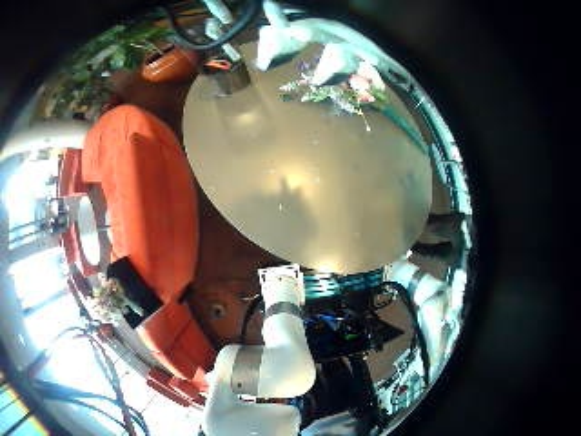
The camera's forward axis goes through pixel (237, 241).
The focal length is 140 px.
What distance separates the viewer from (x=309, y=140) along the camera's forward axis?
0.24 metres

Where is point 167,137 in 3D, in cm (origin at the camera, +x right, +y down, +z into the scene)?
(-55.2, -86.0, 86.0)

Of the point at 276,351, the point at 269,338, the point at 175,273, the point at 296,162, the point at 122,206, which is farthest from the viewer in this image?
the point at 175,273

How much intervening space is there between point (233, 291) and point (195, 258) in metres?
0.47

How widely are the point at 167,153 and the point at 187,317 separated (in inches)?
63.19

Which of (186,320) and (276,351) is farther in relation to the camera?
(186,320)

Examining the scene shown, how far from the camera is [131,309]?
65.3 cm

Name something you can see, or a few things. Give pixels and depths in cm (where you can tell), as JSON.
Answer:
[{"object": "round table", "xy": [309, 182], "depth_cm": 26.9}, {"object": "bouquet", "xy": [345, 82]}, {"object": "sofa", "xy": [146, 182], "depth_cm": 59.7}]

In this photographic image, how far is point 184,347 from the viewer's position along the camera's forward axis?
1.19 meters

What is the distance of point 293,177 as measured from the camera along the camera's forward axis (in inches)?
10.88

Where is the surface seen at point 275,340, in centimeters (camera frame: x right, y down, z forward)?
(7.0, 17.5, 20.2)

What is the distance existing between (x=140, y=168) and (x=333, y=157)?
2.668ft

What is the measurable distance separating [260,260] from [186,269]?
1.956 feet

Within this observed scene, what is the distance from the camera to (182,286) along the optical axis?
3.335ft

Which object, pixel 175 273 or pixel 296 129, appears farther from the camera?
pixel 175 273

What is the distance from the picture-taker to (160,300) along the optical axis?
68.5 cm

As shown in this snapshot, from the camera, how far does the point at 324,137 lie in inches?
8.98

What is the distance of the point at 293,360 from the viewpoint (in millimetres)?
142
